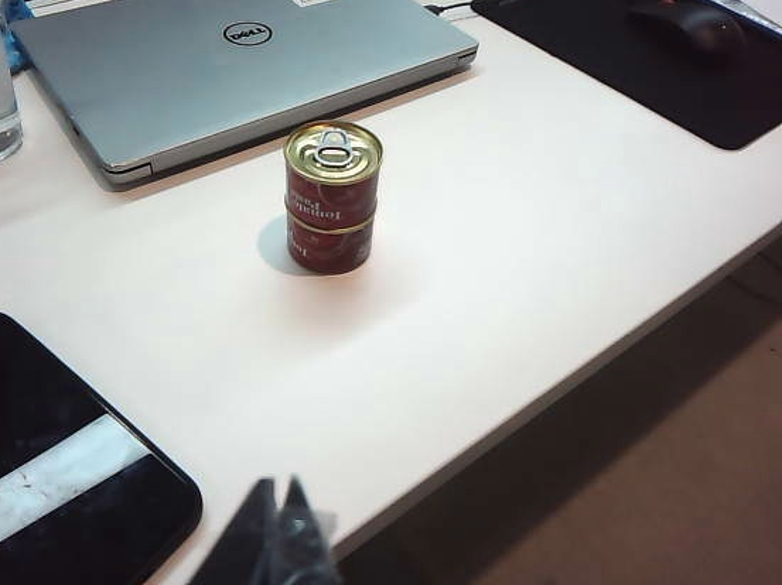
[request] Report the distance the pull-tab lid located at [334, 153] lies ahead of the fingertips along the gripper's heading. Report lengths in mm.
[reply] 266
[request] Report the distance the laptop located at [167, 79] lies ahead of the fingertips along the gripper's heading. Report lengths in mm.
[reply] 417
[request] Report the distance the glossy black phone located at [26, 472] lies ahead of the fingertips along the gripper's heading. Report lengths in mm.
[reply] 131
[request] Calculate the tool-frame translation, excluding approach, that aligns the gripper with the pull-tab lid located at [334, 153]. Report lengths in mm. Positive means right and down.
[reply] (3, 45)
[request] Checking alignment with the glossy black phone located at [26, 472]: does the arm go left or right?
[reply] left
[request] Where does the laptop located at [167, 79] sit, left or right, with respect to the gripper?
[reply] left
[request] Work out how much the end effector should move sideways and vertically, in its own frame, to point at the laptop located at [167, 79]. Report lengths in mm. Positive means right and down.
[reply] (-125, 44)
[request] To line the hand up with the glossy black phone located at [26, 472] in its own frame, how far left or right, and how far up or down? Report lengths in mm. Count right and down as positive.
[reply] (-128, 141)
